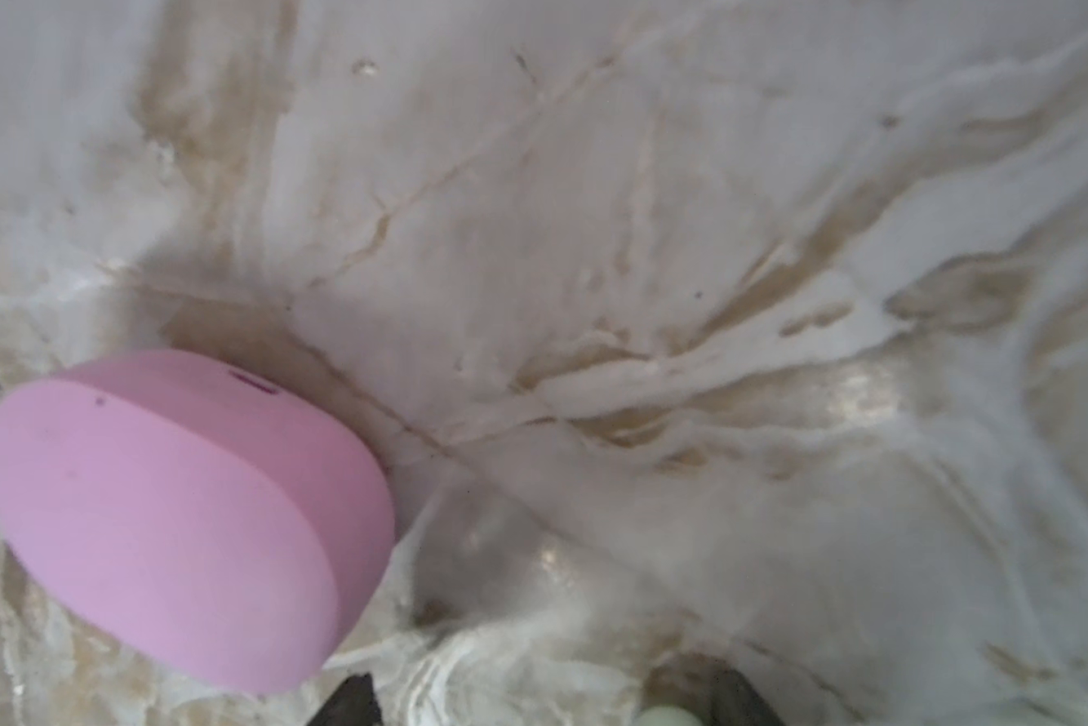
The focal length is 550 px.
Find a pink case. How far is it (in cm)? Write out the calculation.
Position in the image: (194, 506)
Endpoints: (113, 633), (250, 375)
Apparent size = √((250 − 113)² + (633 − 375)²) = 292 px
True size ≈ 4.3 cm
Distance from the camera = focal length × true size / apparent size = 550 × 4.3 / 292 = 8.1 cm
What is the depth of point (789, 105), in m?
0.068
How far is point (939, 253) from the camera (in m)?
0.070
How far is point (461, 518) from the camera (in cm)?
9.6
